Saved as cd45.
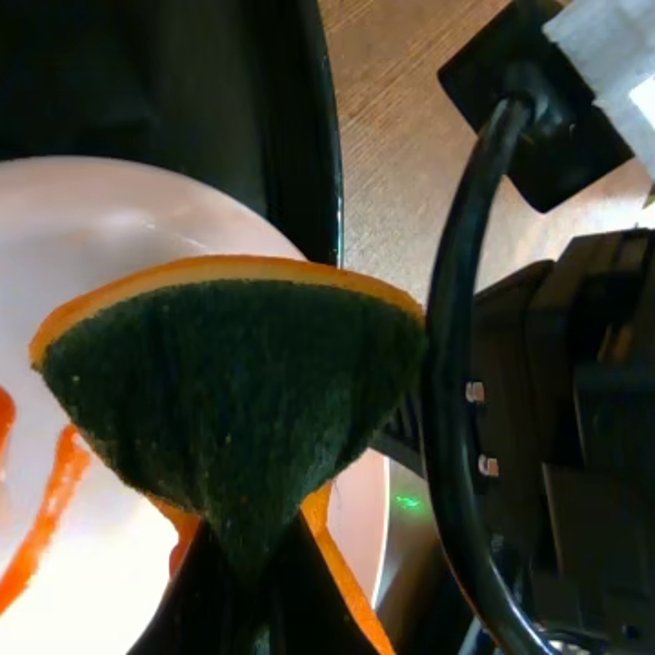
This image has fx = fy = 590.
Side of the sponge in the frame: left.
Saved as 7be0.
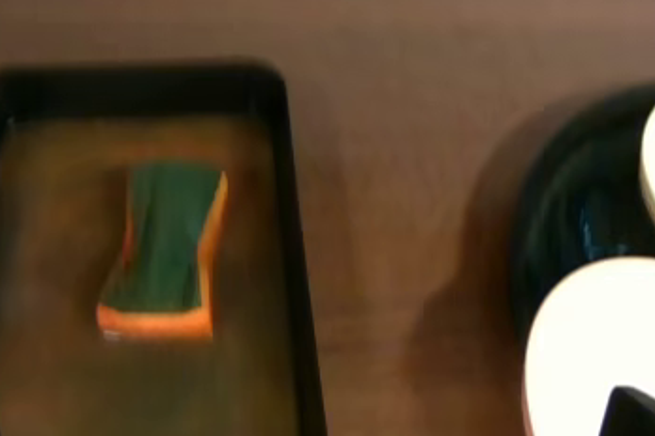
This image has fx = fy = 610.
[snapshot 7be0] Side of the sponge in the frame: left.
